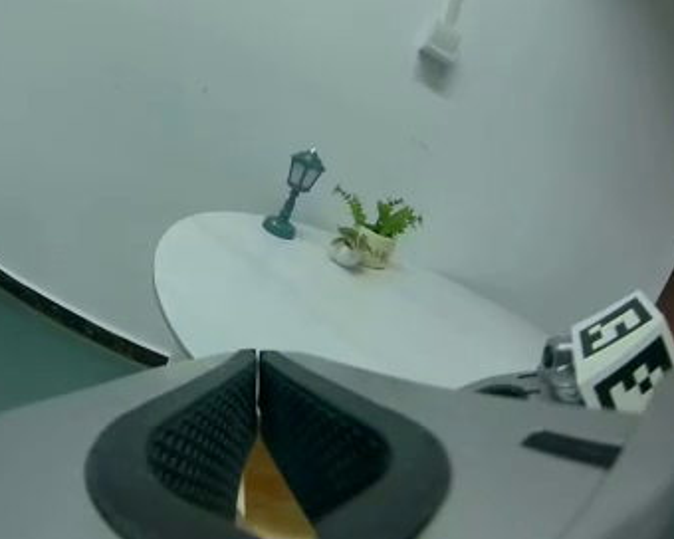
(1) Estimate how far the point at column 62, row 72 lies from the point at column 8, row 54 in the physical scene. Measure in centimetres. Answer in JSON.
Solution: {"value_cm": 25.4}
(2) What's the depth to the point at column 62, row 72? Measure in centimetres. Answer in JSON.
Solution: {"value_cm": 49.1}
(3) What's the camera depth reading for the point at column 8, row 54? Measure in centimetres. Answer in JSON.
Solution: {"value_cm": 40.2}
